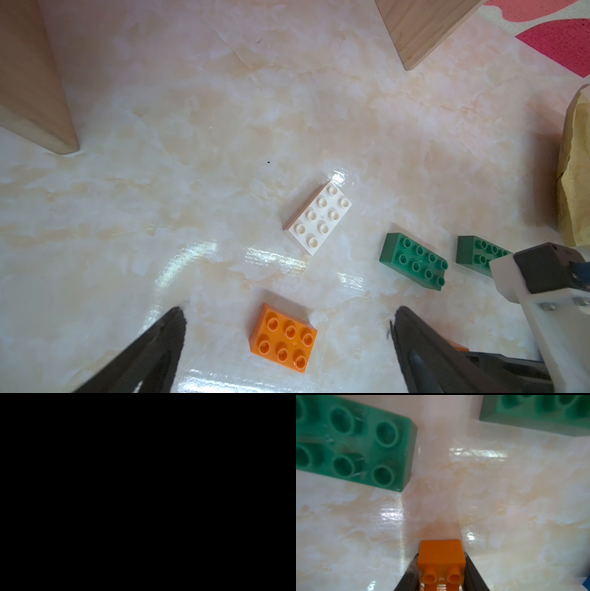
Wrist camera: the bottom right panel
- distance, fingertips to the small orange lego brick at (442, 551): 1.8 cm
